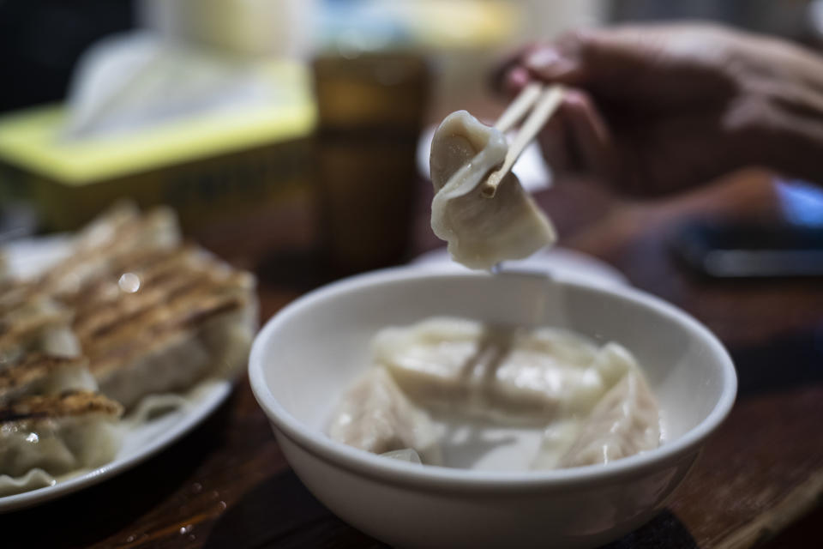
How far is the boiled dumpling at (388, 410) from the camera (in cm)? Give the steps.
Edges: (329, 429), (438, 430)
True size ≈ 4.2 cm
Size in the image = √((438 − 329)² + (430 − 429)²) = 109 px
Focal length ≈ 1070 px
Distance = focal length × true size ÷ size in the image = 1070 × 4.2 ÷ 109 = 41.2 cm
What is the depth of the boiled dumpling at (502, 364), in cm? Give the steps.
Edges: (371, 345), (627, 372)
True size ≈ 10.6 cm
Size in the image = √((627 − 371)² + (372 − 345)²) = 257 px
Distance = focal length × true size ÷ size in the image = 1070 × 10.6 ÷ 257 = 44.1 cm
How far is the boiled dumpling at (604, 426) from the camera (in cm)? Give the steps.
Edges: (569, 445), (659, 445)
True size ≈ 3.4 cm
Size in the image = 659 − 569 = 90 px
Distance = focal length × true size ÷ size in the image = 1070 × 3.4 ÷ 90 = 40.4 cm
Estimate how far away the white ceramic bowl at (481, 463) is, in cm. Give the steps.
Edges: (251, 387), (738, 387)
True size ≈ 18.1 cm
Size in the image = 738 − 251 = 487 px
Distance = focal length × true size ÷ size in the image = 1070 × 18.1 ÷ 487 = 39.8 cm
